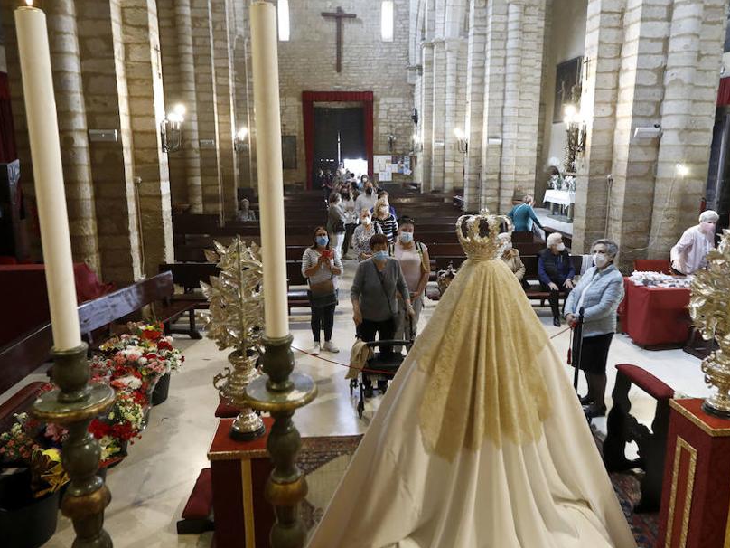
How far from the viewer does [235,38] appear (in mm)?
17213

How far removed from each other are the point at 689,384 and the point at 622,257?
9.56ft

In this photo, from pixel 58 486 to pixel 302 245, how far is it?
6.40 meters

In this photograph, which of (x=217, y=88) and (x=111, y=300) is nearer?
(x=111, y=300)

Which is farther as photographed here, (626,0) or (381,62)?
(381,62)

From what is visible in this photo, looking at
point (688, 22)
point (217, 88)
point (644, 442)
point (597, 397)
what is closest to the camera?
point (644, 442)

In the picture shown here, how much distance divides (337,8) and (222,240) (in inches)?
693

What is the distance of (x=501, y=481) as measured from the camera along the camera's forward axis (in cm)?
200

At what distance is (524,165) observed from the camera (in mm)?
13008

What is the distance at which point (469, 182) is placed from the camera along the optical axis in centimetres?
1482

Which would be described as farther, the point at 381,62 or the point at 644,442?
the point at 381,62

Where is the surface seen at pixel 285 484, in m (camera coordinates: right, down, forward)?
(-0.15, 0.39, 1.05)

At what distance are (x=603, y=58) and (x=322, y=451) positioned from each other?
22.2 ft

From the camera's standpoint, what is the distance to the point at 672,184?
7.51 metres

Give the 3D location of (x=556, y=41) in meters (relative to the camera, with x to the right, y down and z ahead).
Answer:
(7.79, -9.49, 22.17)

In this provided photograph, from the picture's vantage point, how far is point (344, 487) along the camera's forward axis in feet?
7.10

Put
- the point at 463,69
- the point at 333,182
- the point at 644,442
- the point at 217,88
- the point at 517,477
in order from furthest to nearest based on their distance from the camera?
the point at 333,182 → the point at 463,69 → the point at 217,88 → the point at 644,442 → the point at 517,477

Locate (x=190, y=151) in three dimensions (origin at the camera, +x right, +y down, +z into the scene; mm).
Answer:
(-3826, -2698, 12176)

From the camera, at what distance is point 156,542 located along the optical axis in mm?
3302

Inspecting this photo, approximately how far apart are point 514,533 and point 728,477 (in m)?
0.94

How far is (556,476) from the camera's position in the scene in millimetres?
2231

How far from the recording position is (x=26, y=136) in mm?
7612

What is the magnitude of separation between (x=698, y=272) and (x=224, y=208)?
13059mm
